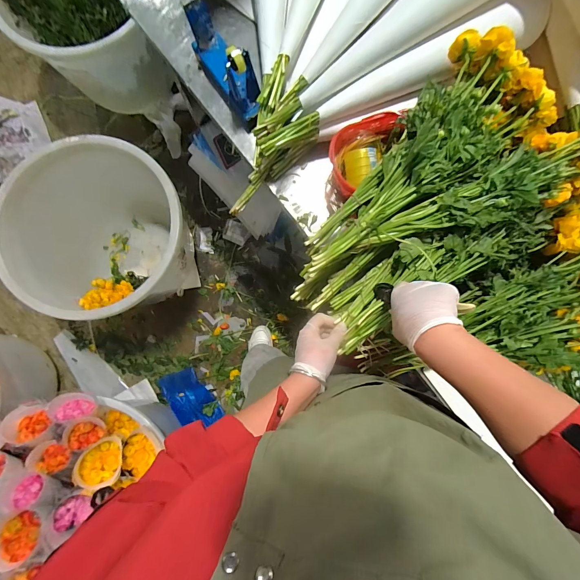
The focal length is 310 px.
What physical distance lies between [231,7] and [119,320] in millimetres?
1219

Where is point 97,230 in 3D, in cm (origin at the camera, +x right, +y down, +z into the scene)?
(-81.5, -25.2, 134.8)

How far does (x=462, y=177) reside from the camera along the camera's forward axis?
49.0cm

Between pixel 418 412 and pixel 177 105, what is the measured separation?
65.11 inches

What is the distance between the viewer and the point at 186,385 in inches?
51.20

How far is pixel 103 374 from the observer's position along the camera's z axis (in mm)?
1353

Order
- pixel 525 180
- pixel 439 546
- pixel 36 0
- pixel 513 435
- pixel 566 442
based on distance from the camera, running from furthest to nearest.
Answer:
pixel 36 0 → pixel 525 180 → pixel 513 435 → pixel 566 442 → pixel 439 546

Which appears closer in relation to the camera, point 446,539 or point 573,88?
point 446,539

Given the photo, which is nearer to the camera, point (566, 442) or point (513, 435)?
point (566, 442)

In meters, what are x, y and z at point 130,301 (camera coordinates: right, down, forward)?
(-0.498, 0.036, 0.981)

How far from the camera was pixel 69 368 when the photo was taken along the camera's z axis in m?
1.397

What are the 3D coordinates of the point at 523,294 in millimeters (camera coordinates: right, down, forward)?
(383, 7, 491)

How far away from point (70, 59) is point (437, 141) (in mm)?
1439

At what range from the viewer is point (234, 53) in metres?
0.540

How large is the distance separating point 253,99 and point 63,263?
1.062 metres

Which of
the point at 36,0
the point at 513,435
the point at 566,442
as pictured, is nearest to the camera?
the point at 566,442

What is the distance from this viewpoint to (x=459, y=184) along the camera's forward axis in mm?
499

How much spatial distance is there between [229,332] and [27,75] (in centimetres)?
166.4

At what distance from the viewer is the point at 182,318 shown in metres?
1.396

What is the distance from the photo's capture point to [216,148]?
1.073m

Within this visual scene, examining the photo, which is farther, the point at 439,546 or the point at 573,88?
the point at 573,88

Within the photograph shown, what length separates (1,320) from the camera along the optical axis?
1.442 metres

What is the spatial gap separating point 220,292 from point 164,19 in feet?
3.022
